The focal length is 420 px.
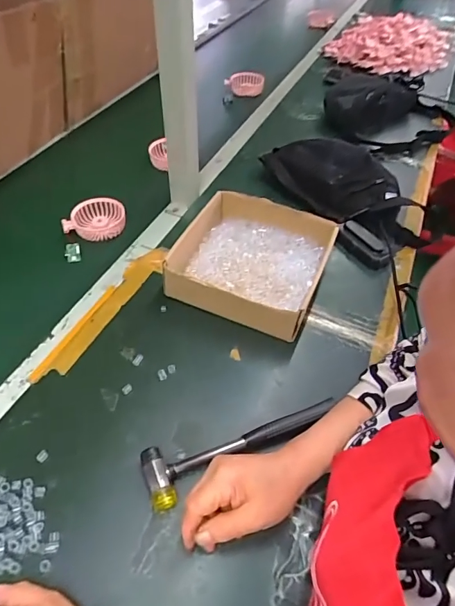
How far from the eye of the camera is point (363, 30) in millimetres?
1192

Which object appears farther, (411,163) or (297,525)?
(411,163)

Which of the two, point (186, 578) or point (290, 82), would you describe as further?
point (290, 82)

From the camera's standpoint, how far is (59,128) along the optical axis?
921 mm

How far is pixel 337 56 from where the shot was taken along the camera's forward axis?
1.187 meters

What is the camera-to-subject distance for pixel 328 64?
116.4cm

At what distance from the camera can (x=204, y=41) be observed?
131.6 centimetres

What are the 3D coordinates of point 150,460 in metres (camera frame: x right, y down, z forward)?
(-0.082, 0.167, 0.441)

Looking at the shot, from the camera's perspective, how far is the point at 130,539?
0.411 meters

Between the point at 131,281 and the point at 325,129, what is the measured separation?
1.987 feet

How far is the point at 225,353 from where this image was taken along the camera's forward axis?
0.556 meters

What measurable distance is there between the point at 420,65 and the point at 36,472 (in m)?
1.292

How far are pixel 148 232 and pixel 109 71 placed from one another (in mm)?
561

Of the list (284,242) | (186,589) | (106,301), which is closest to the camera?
(186,589)

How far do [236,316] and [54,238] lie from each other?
1.668 feet

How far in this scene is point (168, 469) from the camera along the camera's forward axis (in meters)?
0.442

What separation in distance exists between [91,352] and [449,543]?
1.443 ft

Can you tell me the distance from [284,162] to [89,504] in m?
0.646

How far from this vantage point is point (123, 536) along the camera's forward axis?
41.2 cm

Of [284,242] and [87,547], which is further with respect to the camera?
[284,242]

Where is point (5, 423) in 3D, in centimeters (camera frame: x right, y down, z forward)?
(-25.3, 13.7, 47.5)

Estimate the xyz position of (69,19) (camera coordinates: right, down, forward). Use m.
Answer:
(-0.299, -0.534, 0.783)

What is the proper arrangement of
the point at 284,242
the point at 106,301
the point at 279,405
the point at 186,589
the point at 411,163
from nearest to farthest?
the point at 186,589 < the point at 279,405 < the point at 106,301 < the point at 284,242 < the point at 411,163
